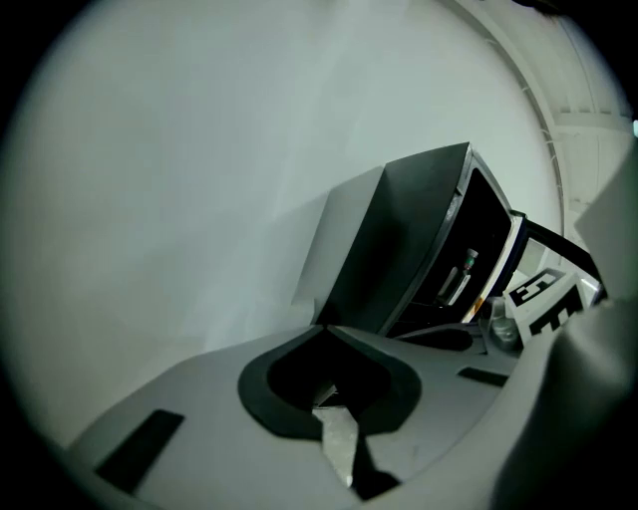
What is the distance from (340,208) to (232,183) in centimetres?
38.0

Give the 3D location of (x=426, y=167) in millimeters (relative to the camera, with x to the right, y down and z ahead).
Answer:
(257, -212, 302)

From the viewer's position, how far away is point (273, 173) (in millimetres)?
410

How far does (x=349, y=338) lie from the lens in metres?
0.089

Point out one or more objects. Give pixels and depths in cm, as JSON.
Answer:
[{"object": "fridge", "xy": [419, 250], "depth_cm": 28.1}]

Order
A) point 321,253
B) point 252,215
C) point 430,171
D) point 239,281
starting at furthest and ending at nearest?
1. point 321,253
2. point 239,281
3. point 252,215
4. point 430,171

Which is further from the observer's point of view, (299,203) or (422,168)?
(299,203)

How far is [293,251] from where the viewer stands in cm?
52.4

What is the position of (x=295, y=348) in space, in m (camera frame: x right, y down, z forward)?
(-0.015, 0.054, 0.076)

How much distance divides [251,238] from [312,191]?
0.823ft

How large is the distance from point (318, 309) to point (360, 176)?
0.625 m

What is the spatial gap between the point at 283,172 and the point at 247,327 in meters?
0.644

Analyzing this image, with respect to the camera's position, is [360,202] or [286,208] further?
[360,202]

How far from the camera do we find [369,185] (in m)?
0.536

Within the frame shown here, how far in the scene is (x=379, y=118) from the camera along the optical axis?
0.438 meters

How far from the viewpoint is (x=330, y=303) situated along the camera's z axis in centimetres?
65.5

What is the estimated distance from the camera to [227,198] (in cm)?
40.5

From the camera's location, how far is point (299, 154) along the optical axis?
0.415 meters
